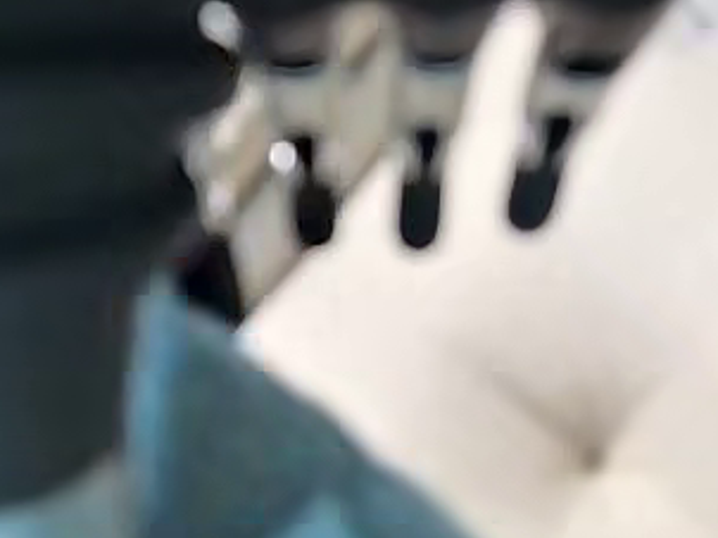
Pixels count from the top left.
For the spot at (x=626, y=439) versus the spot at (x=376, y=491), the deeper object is the spot at (x=626, y=439).
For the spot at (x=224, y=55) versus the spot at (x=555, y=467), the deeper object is the spot at (x=555, y=467).
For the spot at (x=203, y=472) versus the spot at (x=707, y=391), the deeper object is the spot at (x=707, y=391).
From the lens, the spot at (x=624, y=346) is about 0.524 m away.
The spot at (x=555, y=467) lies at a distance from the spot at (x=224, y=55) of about 0.488 m.
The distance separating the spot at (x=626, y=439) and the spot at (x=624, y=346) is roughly 0.066 m.
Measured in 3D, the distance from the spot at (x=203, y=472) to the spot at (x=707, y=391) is 0.491 m.
